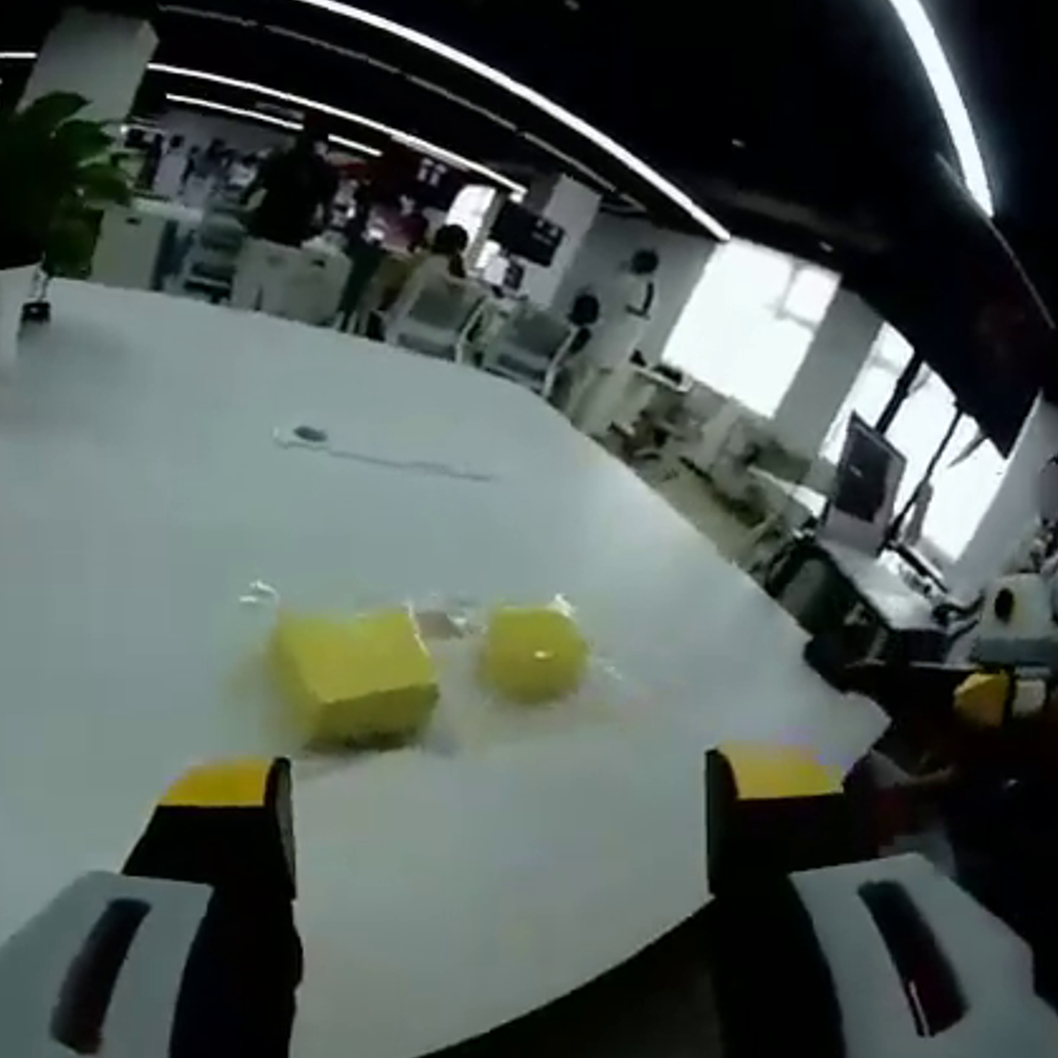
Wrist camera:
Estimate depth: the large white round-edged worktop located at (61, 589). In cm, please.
26.0 cm
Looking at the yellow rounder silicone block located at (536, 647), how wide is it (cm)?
8.2 cm
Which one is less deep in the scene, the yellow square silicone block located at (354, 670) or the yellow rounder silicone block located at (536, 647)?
the yellow square silicone block
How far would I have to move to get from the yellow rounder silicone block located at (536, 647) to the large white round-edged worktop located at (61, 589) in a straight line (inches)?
13.4 in
